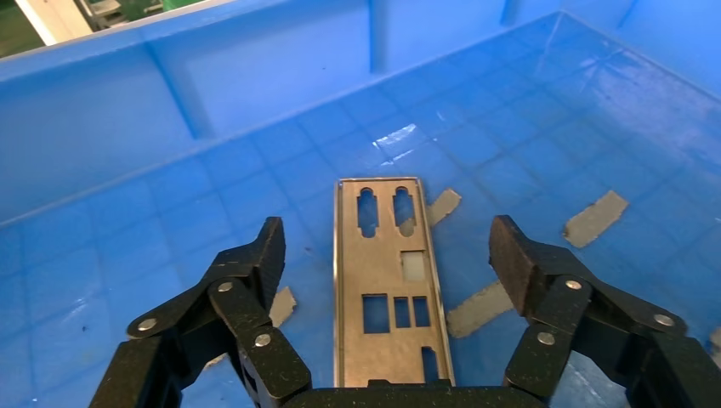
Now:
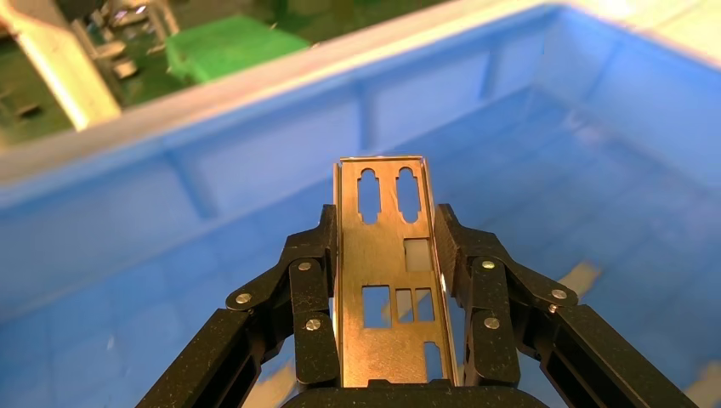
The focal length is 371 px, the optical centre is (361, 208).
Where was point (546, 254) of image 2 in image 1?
[568, 184]
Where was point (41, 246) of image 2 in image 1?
[8, 154]
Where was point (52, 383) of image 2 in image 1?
[28, 302]
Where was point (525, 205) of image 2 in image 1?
[547, 135]
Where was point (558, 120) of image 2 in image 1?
[584, 50]
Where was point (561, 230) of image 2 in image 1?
[586, 161]
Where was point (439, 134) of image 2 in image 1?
[453, 63]
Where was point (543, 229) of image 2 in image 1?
[566, 160]
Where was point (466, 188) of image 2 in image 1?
[482, 116]
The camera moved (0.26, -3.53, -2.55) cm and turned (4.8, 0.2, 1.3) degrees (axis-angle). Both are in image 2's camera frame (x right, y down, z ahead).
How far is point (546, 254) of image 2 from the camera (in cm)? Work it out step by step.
In image 1: (568, 184)
Lens distortion: small
With the camera's turn undone = (568, 184) rotated by (-4.8, -0.2, -1.3) degrees = (566, 210)
Parallax in y = 210 − 254 = -44 px
Pixels from centre = 210 − 208 = 2 px
Depth = (focal length × move down − pixels from centre × move ahead) / parallax = (371 × (-3.53) − 2 × (-2.55)) / (-44) = (-1309.63 − (-5.1)) / (-44) = -1304.53 / (-44) = 29.6 cm
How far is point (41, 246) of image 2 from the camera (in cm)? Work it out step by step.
In image 1: (8, 154)
Lens distortion: small
With the camera's turn undone = (8, 154) rotated by (-4.8, -0.2, -1.3) degrees = (7, 193)
Parallax in y = 193 − 246 = -53 px
Pixels from centre = 193 − 208 = -15 px
Depth = (focal length × move down − pixels from centre × move ahead) / parallax = (371 × (-3.53) − (-15) × (-2.55)) / (-53) = (-1309.63 − 38.25) / (-53) = -1347.88 / (-53) = 25.4 cm
